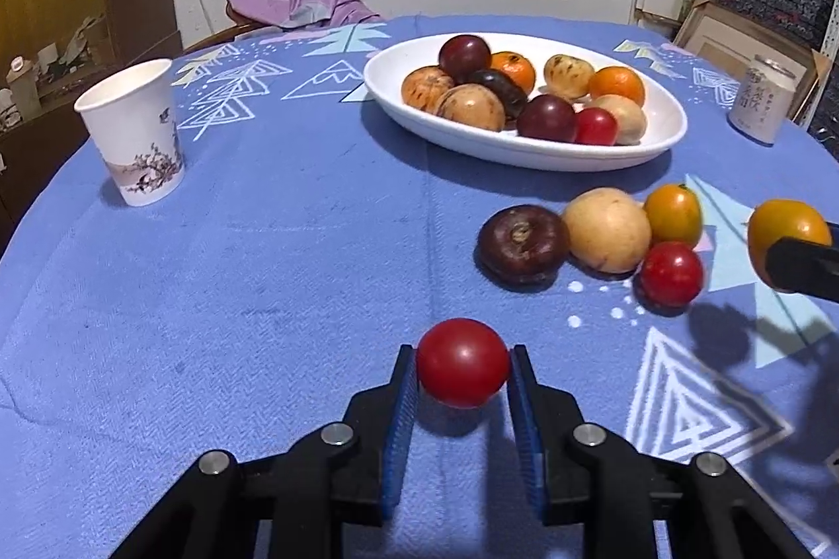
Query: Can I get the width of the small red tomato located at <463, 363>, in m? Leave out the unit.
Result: 0.026
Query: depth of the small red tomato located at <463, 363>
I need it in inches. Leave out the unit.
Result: 4.3
